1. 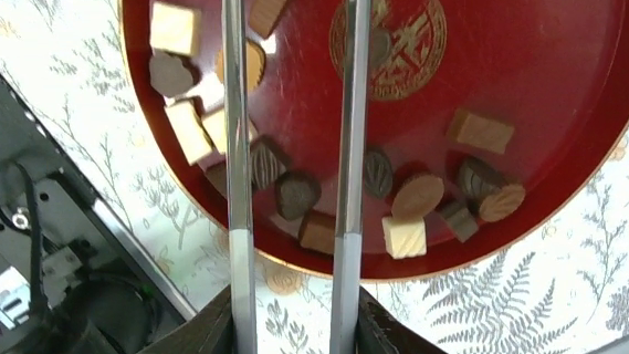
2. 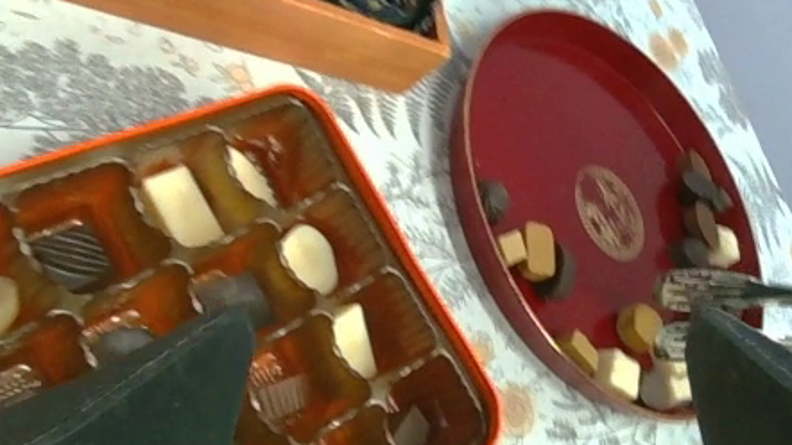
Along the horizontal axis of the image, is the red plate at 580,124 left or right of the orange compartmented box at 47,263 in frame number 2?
right
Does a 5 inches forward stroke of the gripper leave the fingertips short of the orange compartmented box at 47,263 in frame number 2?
No.
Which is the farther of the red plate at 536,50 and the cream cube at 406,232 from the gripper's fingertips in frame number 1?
red plate
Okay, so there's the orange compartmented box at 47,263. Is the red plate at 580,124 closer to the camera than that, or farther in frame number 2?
farther
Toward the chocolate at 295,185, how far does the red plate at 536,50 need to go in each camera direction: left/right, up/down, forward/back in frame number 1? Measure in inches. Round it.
left 6 / down 3 / forward 1
